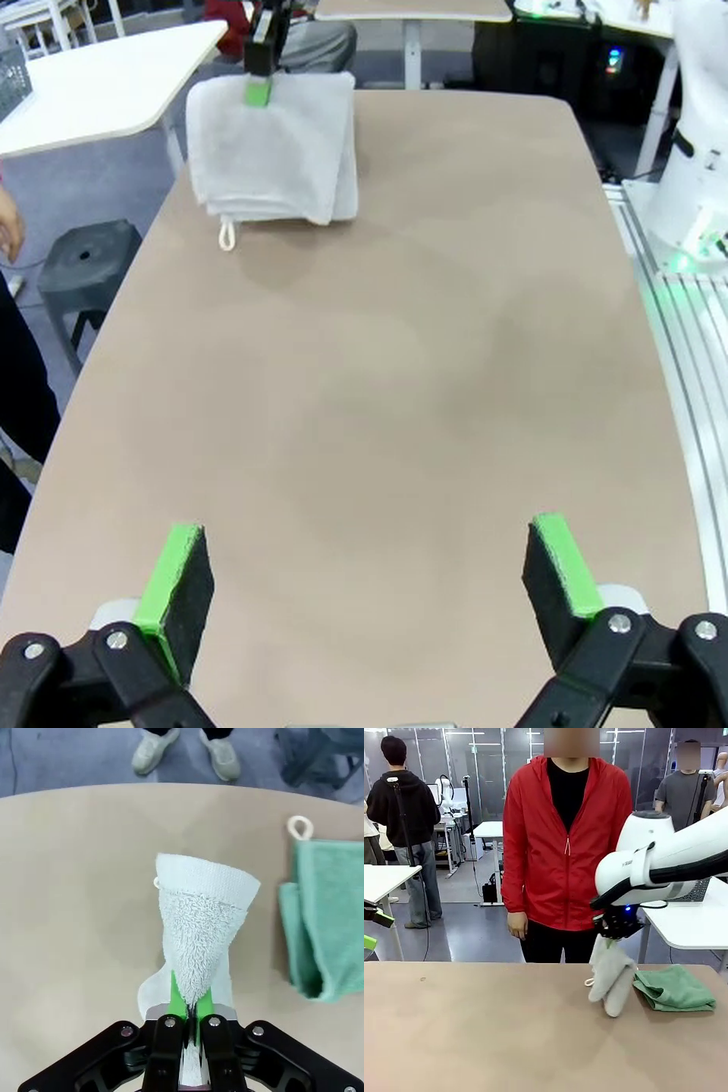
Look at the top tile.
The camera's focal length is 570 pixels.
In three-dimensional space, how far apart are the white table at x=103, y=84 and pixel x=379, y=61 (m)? About 2.088 m
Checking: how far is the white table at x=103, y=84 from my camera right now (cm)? About 108.6 cm
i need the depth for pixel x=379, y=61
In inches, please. About 109.8 in
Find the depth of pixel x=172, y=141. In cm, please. About 124.0 cm
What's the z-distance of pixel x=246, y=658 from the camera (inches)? About 15.1 in
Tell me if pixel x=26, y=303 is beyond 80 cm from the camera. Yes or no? Yes
